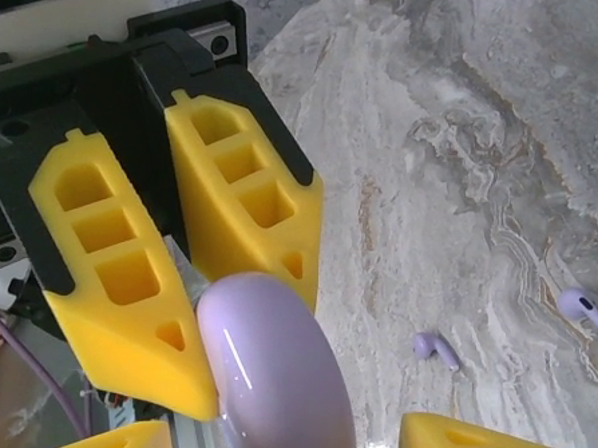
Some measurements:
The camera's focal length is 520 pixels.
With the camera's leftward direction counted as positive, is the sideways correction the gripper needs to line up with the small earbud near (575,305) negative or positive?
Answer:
negative
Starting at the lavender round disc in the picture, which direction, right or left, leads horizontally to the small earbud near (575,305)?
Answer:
right
